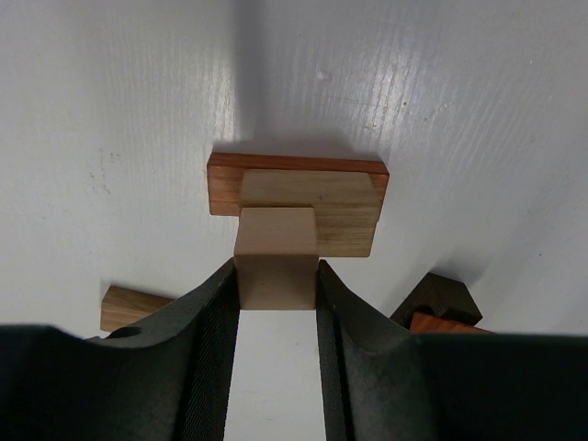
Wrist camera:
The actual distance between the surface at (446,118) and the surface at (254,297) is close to 0.12 m.
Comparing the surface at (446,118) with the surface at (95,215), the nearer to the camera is the surface at (446,118).
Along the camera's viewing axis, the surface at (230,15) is 0.15 m out.
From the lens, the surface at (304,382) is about 0.31 m away.
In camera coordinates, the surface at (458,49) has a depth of 0.15 m.
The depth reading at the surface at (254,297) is 0.14 m.
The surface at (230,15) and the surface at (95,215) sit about 0.13 m from each other.
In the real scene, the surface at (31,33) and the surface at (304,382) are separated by 0.30 m, point to point.
